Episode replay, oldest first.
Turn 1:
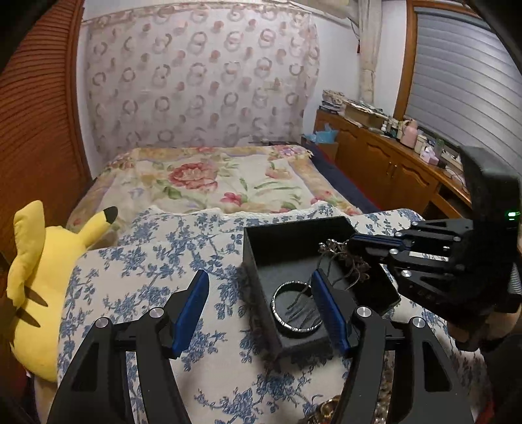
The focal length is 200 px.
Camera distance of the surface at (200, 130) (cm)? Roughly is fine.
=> Around 173 cm
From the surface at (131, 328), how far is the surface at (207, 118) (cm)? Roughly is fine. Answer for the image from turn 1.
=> Around 197 cm
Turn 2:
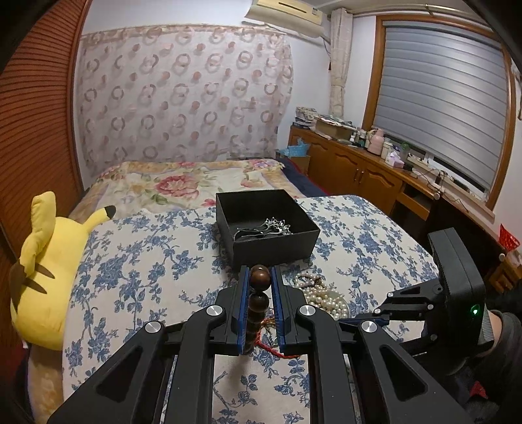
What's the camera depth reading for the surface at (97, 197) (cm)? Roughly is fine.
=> Around 78 cm
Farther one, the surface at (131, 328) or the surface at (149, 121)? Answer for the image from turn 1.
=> The surface at (149, 121)
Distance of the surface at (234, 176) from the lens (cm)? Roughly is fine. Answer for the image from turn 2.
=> Around 126 cm
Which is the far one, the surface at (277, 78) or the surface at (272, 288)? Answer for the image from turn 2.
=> The surface at (277, 78)
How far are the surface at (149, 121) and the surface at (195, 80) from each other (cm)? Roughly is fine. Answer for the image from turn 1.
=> Around 57 cm
